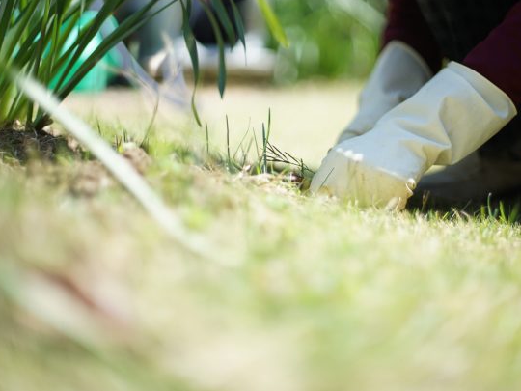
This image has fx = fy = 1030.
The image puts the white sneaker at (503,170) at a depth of 1403 mm.
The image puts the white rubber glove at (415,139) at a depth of 1150 mm.
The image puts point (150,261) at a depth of 921 mm.
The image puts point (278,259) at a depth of 953 mm.
